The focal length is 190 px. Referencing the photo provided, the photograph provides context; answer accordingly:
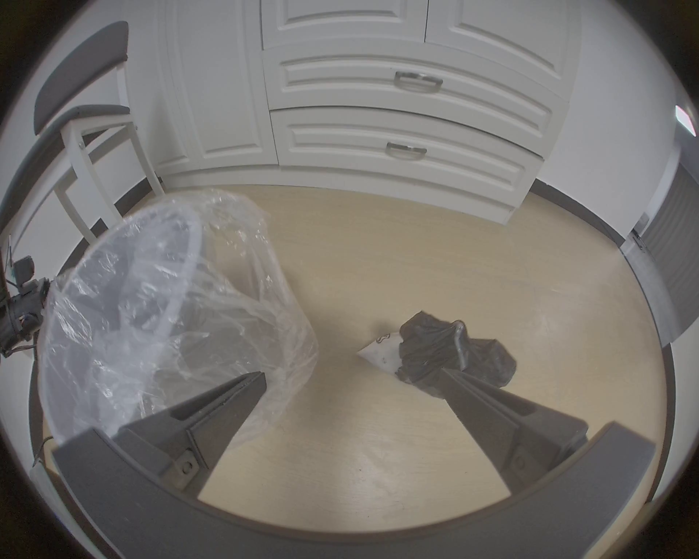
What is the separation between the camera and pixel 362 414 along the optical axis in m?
0.236

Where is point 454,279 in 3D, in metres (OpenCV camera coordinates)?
(0.233, -0.002, 0.386)

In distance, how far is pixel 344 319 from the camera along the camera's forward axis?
328 mm

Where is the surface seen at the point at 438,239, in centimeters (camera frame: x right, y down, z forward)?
(23.6, -10.8, 46.4)

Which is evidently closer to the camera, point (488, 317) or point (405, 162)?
point (488, 317)

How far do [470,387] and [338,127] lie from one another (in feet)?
1.952

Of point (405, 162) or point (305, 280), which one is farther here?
point (405, 162)

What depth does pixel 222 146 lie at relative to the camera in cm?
51.1

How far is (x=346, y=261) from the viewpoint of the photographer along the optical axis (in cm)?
41.0

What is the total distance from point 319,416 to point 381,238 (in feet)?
1.299

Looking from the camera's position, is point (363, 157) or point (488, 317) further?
point (363, 157)

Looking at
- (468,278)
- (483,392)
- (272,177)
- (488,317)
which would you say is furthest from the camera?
(272,177)

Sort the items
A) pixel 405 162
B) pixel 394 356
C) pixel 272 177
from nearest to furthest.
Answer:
pixel 394 356 < pixel 405 162 < pixel 272 177

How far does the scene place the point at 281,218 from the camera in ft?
1.660

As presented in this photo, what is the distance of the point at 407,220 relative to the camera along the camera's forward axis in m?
0.508

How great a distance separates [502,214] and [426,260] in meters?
0.382

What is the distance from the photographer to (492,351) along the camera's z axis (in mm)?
127

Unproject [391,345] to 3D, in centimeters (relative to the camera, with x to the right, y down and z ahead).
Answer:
(5.8, 8.9, 24.8)

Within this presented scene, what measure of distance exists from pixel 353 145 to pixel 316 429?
0.643 meters

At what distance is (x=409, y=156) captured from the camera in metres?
0.455

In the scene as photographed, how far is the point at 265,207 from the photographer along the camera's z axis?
54.1 cm

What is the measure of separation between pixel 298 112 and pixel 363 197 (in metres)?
0.324

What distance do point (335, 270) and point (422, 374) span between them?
274mm
